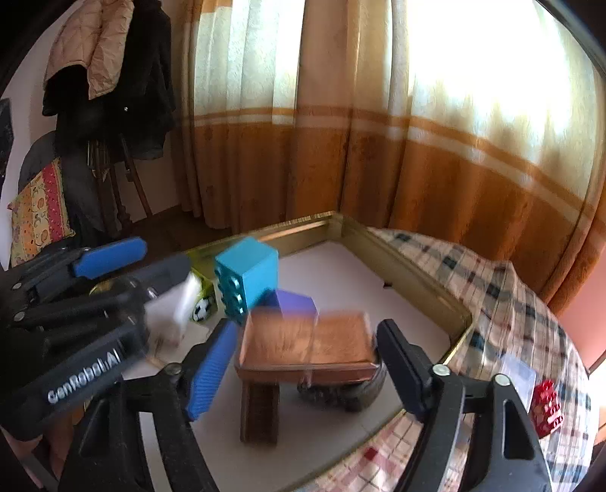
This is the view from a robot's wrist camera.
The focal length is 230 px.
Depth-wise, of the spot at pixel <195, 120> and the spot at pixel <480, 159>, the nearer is the spot at pixel <480, 159>.
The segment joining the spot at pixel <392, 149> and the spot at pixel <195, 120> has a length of 1079mm.
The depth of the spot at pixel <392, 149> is 519mm.
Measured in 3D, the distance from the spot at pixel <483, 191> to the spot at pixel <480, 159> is 79mm.
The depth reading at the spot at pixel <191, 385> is 64mm.
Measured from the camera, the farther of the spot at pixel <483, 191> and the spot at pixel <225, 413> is the spot at pixel <483, 191>.
